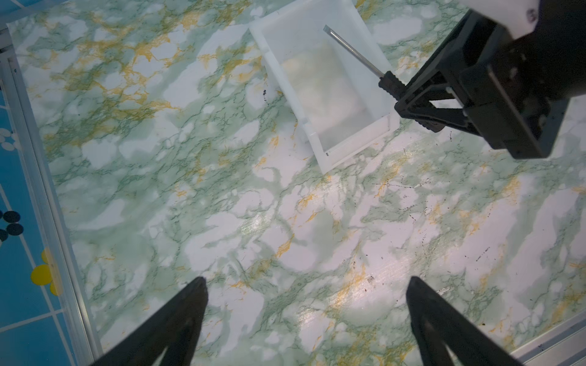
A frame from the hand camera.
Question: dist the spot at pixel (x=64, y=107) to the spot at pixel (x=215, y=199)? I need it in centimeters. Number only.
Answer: 25.6

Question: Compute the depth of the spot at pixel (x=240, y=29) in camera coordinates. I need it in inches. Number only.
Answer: 12.5

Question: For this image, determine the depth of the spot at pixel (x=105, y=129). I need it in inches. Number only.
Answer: 11.7

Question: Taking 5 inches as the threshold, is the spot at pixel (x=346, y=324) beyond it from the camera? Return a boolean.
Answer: True

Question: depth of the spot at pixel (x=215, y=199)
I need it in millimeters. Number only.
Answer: 290

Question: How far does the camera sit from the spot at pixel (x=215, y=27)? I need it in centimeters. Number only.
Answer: 31.8

